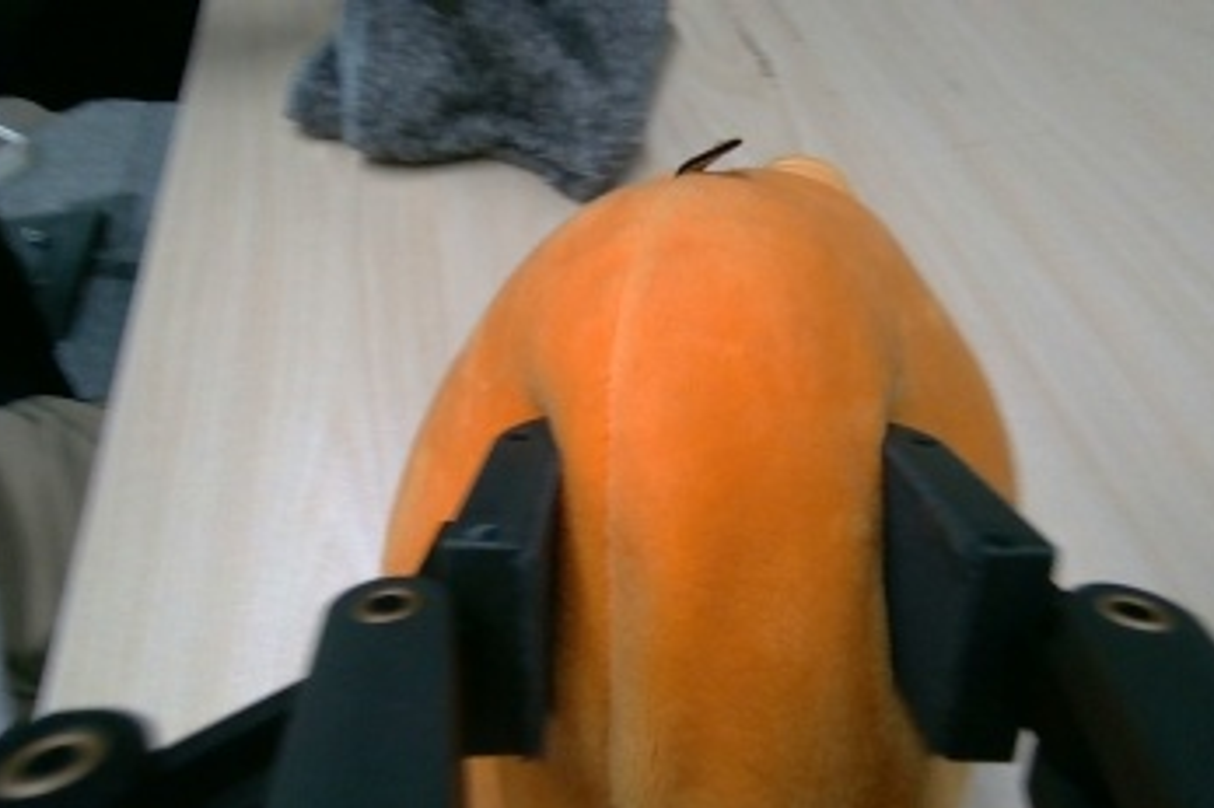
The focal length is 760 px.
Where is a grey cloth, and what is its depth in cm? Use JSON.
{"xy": [453, 78], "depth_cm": 29.1}
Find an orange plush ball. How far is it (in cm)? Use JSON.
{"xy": [715, 330], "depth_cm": 8.3}
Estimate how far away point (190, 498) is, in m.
0.217
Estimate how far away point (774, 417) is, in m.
0.081
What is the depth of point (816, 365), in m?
0.084
